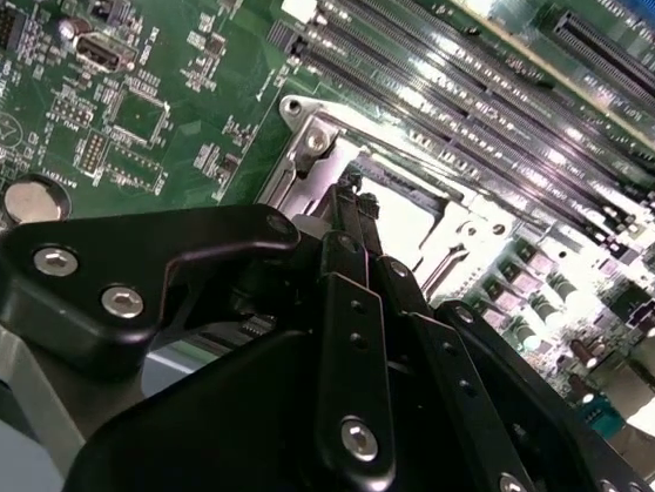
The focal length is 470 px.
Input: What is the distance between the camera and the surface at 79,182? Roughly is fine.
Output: about 17 centimeters
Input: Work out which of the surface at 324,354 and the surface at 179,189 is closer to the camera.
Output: the surface at 324,354
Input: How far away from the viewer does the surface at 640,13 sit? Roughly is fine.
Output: about 15 centimeters
